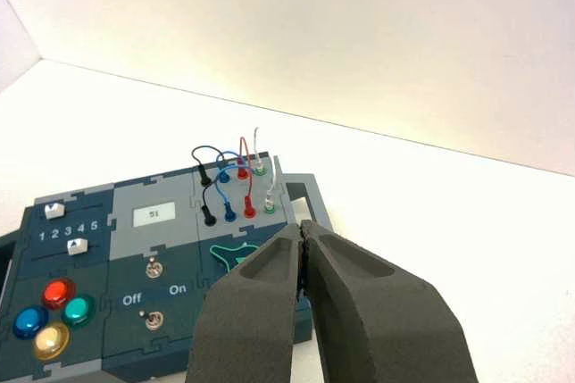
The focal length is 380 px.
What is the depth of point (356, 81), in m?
0.558
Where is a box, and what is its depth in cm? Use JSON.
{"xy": [171, 294], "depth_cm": 38.2}
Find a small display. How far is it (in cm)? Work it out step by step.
Location: (153, 213)
Endpoints: (133, 218), (175, 209)
Apparent span = √((175 - 133)² + (218 - 209)²) = 43 px
Real span ≈ 5.0 cm
Depth = focal length × real span / apparent span = 380 × 5.0 / 43 = 44.2 cm
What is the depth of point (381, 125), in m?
0.601
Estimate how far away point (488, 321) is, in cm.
42.2
